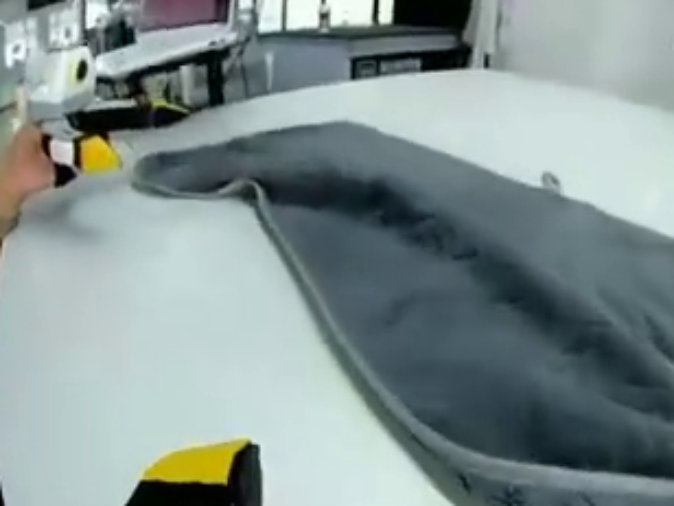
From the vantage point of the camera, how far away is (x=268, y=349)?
0.264 m

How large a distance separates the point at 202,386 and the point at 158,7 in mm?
856

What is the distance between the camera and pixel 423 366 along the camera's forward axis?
0.230 meters

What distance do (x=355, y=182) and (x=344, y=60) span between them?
7.119 ft

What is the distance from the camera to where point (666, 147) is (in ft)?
1.853

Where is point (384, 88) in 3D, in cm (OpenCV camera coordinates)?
(8.5, -34.3, 93.4)

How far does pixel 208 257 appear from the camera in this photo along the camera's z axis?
1.184ft

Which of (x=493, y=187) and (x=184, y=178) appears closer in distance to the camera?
(x=493, y=187)

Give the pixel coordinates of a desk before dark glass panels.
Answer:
[314,53]

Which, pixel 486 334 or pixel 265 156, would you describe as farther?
pixel 265 156

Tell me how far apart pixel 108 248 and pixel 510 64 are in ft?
9.206

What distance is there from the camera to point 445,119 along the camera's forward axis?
2.254 ft

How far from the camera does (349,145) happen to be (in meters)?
0.561

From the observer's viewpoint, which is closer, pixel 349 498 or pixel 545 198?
pixel 349 498

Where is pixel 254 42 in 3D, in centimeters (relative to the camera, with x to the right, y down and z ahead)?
(-60.7, -128.7, 272.1)

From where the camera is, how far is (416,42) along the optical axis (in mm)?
2477

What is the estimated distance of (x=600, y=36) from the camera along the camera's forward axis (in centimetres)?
214.3

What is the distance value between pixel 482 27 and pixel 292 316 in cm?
262.8
